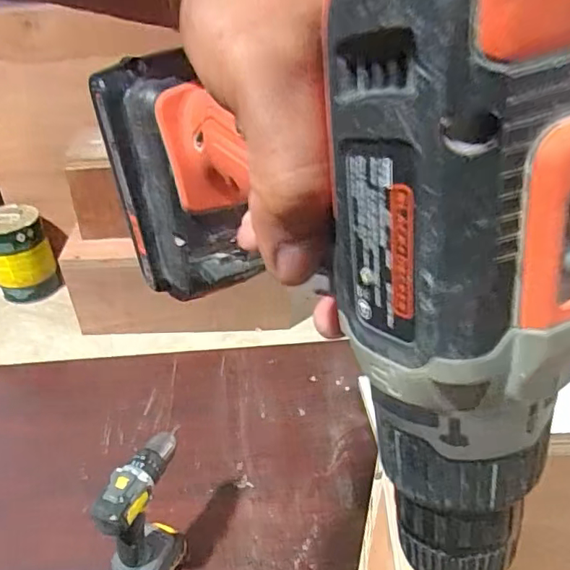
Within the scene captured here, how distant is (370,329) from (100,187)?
114.1 centimetres

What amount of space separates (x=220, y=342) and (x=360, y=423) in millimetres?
434

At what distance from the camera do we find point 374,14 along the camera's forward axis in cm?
11.2

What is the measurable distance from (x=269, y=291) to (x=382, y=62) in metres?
1.127

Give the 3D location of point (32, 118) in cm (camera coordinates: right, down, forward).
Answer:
(-62.8, -39.2, 138.9)

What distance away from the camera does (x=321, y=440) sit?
3.223ft

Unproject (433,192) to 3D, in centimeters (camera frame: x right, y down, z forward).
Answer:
(2.8, -1.6, 11.2)

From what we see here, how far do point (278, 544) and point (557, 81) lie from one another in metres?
0.836

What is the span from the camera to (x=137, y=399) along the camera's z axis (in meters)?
1.081

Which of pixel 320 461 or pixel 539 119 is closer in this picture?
pixel 539 119

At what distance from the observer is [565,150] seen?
10.6 centimetres

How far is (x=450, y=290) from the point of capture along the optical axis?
0.383ft

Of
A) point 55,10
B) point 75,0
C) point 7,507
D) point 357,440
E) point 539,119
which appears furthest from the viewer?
point 55,10

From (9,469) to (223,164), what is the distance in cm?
91.4

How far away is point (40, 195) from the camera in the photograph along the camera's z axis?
144.5 cm

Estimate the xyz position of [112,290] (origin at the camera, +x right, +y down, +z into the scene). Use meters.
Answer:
(-0.393, 0.021, 1.204)

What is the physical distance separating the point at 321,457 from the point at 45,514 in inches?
19.71

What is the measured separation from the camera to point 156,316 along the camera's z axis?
127.0 cm

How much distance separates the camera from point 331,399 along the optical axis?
3.541ft

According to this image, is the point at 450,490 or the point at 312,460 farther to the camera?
the point at 312,460

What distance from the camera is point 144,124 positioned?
9.62 inches

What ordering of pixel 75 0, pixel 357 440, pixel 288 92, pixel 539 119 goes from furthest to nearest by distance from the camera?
1. pixel 357 440
2. pixel 75 0
3. pixel 288 92
4. pixel 539 119

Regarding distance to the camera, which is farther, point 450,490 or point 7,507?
point 7,507
